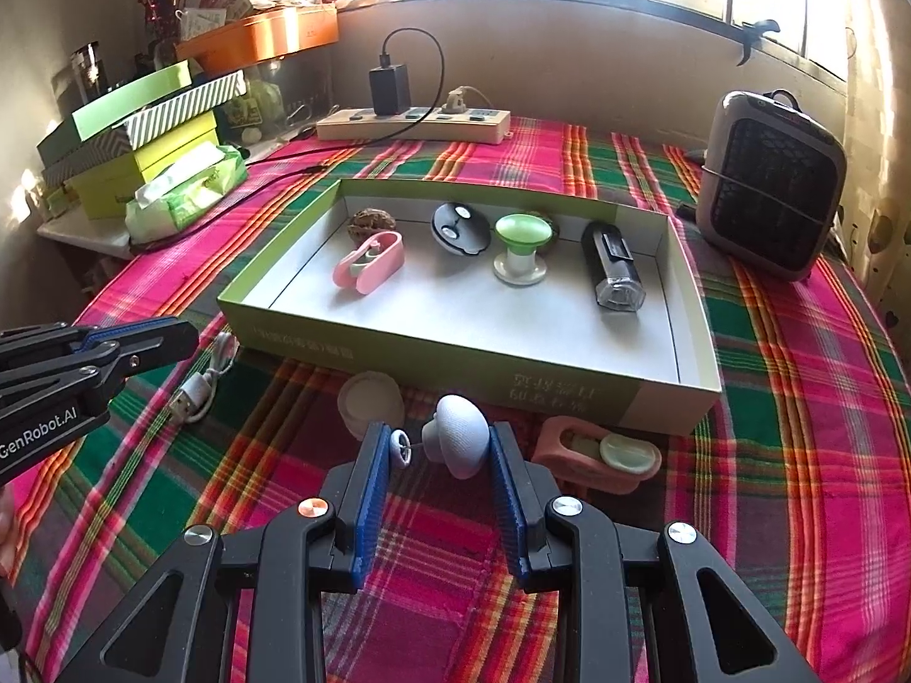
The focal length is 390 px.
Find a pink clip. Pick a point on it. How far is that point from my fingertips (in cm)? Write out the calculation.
Where the fingertips would meet: pixel (437, 443), depth ≈ 12.9 cm
Pink clip: pixel (379, 255), depth ≈ 22.4 cm
Ahead = object depth − fingertip depth = 22.4 − 12.9 = 9.5 cm
Right of the fingertips ≈ -3.3 cm
Down from the fingertips ≈ -8.4 cm
Straight-line distance = √(ahead² + right² + down²) = √(9.5² + (-3.3)² + (-8.4)²) = 13.1 cm
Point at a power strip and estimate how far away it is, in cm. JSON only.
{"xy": [477, 125], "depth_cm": 39.6}
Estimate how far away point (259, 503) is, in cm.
14.3
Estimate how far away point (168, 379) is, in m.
0.20
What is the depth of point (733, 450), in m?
0.14
